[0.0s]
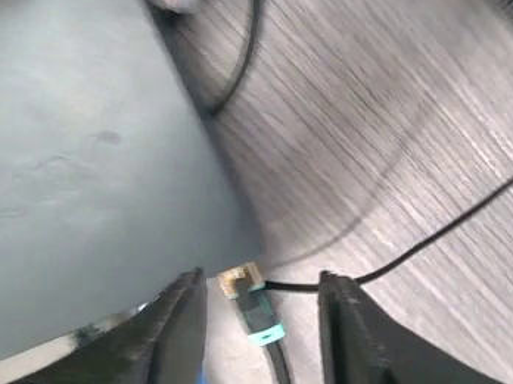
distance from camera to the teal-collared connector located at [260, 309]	0.20 m
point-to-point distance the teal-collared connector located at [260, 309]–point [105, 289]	0.05 m
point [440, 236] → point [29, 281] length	0.14 m
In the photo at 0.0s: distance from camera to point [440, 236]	0.21 m
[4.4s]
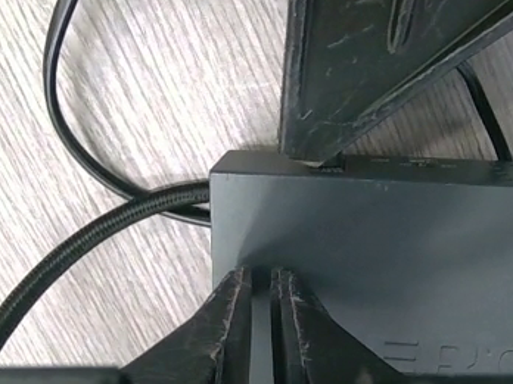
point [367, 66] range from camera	0.12 m
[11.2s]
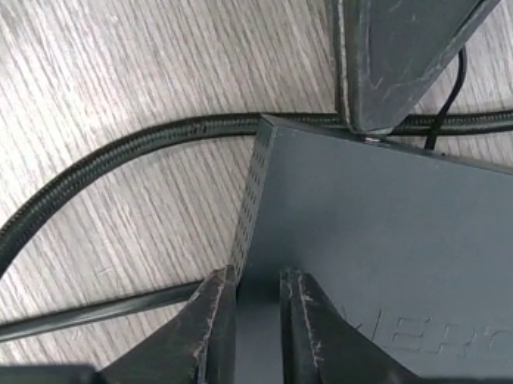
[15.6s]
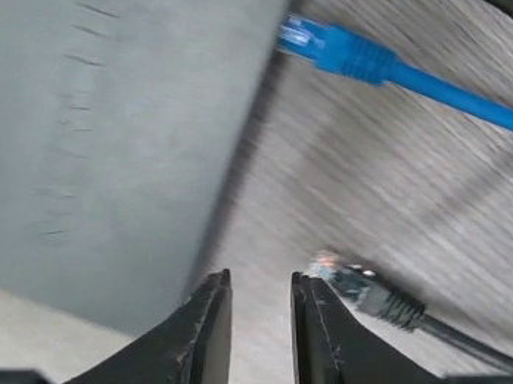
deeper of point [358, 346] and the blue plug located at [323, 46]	The blue plug located at [323, 46]
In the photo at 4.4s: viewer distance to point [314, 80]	0.13 m
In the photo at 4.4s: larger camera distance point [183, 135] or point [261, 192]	Point [183, 135]
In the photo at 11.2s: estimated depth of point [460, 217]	0.14 m
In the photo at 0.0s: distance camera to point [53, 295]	0.19 m
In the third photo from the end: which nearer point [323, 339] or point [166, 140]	Point [323, 339]
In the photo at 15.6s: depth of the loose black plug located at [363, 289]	0.21 m
